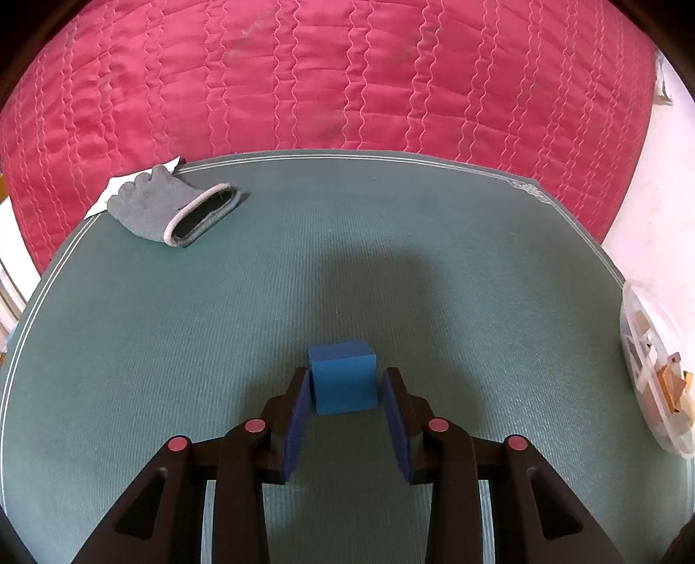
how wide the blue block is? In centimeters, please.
2.8
